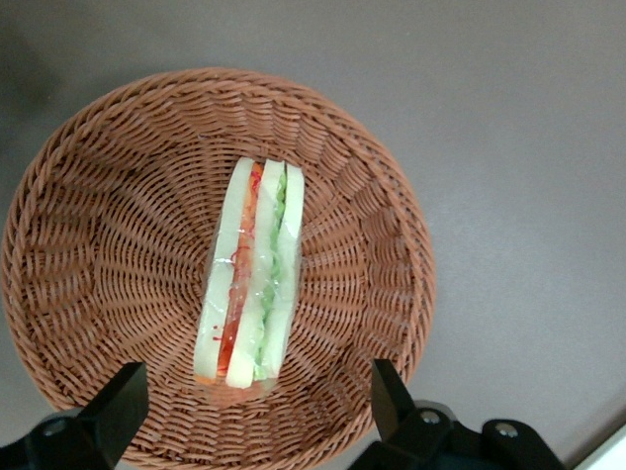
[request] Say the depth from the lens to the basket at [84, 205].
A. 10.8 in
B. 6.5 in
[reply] A.
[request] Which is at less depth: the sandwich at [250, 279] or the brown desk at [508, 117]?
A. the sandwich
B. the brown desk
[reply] A.
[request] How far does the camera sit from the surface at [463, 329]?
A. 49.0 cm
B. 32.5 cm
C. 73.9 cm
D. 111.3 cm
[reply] B.
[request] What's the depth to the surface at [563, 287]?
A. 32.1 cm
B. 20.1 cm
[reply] A.
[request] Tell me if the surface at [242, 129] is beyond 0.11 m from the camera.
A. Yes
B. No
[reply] A.
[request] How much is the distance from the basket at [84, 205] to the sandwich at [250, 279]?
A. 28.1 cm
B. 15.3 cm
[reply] B.
